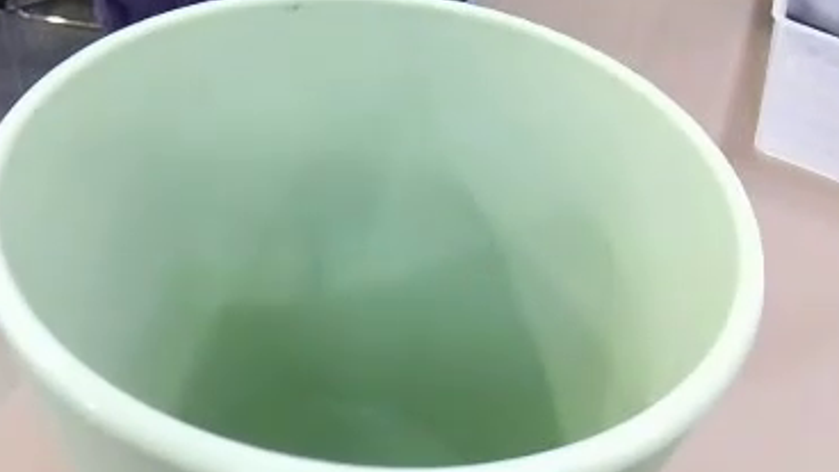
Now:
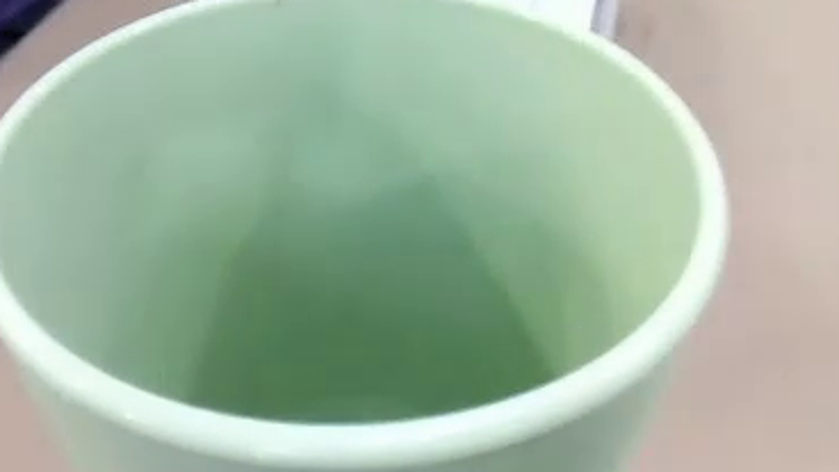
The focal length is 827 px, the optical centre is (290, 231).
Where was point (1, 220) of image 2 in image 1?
on the gripper
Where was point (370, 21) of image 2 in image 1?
moved
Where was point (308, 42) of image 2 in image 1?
moved
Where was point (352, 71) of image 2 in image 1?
moved
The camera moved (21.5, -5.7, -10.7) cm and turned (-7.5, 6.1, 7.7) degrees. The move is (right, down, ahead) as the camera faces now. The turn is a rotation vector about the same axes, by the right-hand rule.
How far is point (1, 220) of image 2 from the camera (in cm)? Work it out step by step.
Match in image 1: it moves with the camera, so can't triangulate
Estimated depth ≈ 8.8 cm
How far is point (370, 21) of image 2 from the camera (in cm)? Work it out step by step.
Match in image 1: it moved, so can't triangulate
Estimated depth ≈ 11.8 cm
